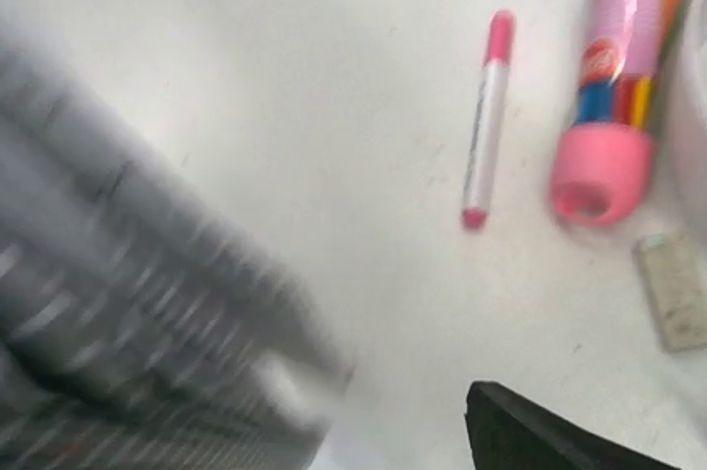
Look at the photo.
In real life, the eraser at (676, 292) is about 0.056 meters long.
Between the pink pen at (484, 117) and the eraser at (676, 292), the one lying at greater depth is the pink pen.
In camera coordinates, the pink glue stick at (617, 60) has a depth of 0.302 meters.
